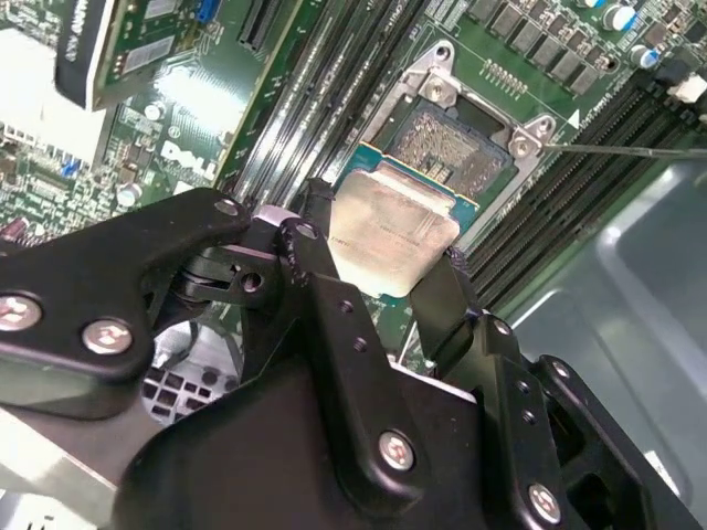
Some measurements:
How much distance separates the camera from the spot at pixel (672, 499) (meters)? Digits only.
0.085
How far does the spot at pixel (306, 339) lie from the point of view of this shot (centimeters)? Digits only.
8.3
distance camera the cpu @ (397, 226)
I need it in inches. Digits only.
5.6
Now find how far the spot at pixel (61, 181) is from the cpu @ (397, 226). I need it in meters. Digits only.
0.171
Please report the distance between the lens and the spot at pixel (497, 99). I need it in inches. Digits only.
7.3
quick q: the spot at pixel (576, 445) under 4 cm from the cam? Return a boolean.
False
